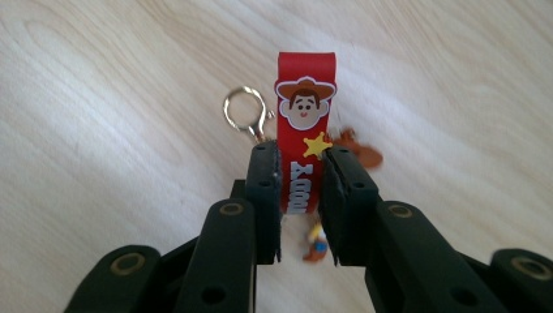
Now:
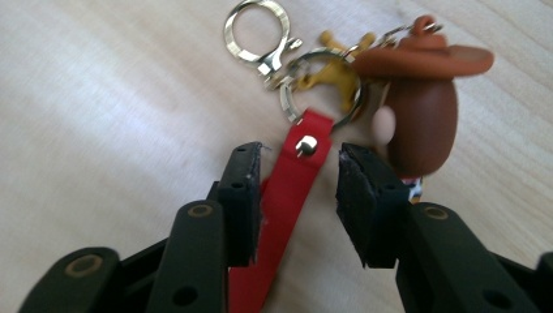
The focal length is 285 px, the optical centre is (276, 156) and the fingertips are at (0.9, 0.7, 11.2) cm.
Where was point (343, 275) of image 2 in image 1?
[294, 296]
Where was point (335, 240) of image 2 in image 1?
[292, 271]
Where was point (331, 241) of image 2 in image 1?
[289, 271]
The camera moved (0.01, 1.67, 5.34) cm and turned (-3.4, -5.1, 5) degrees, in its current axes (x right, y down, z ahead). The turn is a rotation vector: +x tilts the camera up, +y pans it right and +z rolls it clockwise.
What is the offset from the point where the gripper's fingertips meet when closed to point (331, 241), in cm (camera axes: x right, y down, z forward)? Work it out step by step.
In image 1: (289, 271)
Lens distortion: small
Corrected for the turn = (289, 271) rotated by (3.4, 5.1, -5) degrees = (323, 250)
Disparity in y = 250 - 241 = 9 px, too small to triangulate
Depth ≈ 11.9 cm
Right of the camera = (x - centre x) · depth / focal length = (331 - 276) · 11.9 / 285 = 2.3 cm
Down from the camera = (y - centre y) · depth / focal length = (241 - 156) · 11.9 / 285 = 3.5 cm
Offset = (right, down, depth) - fingertips = (2.3, 3.5, 11.9) - (0.9, 0.7, 11.2) = (1.4, 2.8, 0.7) cm
Is that point where the fingertips would close? no
